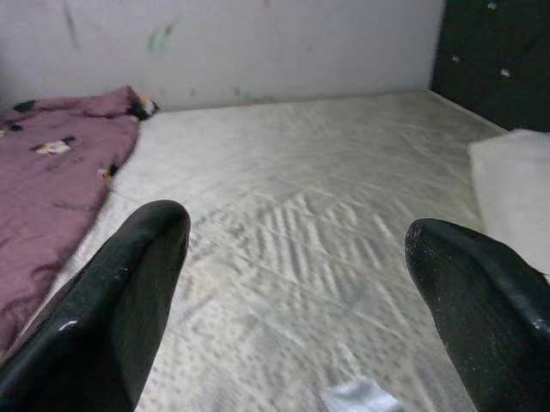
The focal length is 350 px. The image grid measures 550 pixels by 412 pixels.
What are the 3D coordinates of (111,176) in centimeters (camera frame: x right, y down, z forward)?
(-46.3, -8.1, 97.4)

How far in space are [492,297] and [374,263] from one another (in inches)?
23.49

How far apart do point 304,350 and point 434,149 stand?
0.774 m

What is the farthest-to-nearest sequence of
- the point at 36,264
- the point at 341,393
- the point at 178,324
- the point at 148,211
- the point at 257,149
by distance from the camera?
the point at 257,149 → the point at 36,264 → the point at 178,324 → the point at 341,393 → the point at 148,211

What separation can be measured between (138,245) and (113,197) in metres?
0.898

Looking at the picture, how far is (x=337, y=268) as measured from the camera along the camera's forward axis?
2.078 feet

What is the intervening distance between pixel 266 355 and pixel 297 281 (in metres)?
0.150

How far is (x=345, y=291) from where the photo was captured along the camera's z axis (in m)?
0.585

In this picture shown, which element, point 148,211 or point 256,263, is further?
point 256,263

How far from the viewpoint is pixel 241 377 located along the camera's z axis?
0.470m

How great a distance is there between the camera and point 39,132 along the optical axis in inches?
47.26

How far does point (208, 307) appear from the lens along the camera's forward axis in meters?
0.573

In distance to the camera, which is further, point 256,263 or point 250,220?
point 250,220

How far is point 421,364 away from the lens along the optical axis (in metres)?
0.470

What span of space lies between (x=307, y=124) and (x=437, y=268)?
120.0cm

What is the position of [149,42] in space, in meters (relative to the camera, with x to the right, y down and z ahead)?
(-0.485, -0.621, 1.322)

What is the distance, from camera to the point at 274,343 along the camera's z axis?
20.05 inches

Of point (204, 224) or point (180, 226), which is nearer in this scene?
point (180, 226)

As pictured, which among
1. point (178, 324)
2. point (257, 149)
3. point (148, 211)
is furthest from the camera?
point (257, 149)

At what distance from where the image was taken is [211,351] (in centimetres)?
50.5

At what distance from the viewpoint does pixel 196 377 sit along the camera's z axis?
1.553ft

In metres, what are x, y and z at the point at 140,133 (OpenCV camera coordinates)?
(-0.487, -0.258, 1.246)

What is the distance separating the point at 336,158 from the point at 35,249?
0.756 meters
